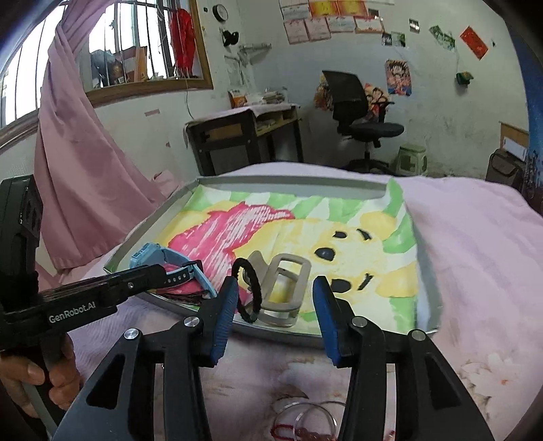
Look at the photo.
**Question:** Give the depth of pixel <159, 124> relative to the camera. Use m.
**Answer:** 0.798 m

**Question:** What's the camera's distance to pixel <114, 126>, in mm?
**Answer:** 570 mm

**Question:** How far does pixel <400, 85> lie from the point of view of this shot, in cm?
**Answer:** 132.2 cm

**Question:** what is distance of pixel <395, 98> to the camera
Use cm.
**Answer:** 141.7 cm

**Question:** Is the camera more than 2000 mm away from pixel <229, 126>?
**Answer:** No

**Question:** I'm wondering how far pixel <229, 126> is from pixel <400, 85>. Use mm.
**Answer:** 1673 mm

